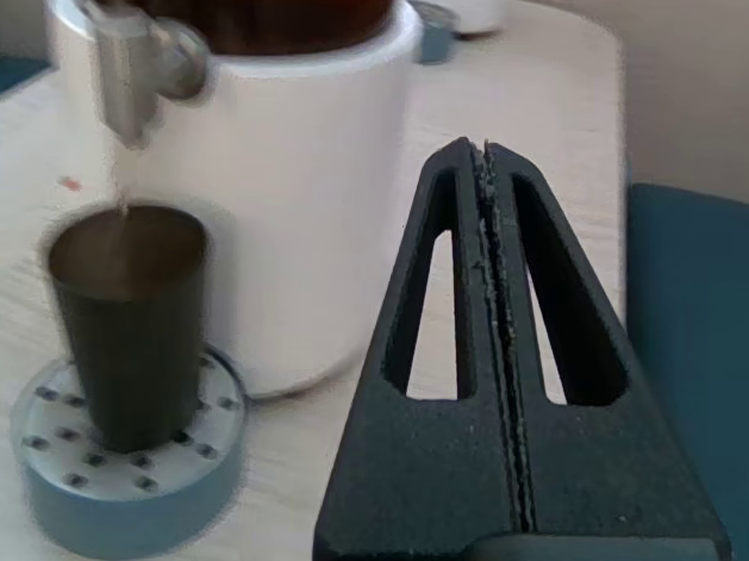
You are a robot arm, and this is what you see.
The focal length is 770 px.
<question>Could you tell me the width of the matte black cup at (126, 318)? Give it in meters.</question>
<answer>roughly 0.064 meters</answer>
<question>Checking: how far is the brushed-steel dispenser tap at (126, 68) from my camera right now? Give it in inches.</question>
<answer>12.8 inches from the camera.</answer>
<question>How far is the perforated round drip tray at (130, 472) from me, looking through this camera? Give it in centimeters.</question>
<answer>39.3 centimeters, roughly.</answer>
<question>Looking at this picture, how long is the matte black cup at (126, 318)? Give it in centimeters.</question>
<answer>My estimate is 12.4 centimeters.</answer>
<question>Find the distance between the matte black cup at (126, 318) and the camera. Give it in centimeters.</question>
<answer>Close to 34.5 centimeters.</answer>
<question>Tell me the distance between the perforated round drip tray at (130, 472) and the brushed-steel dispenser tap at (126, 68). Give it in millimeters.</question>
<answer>Looks like 207 millimeters.</answer>
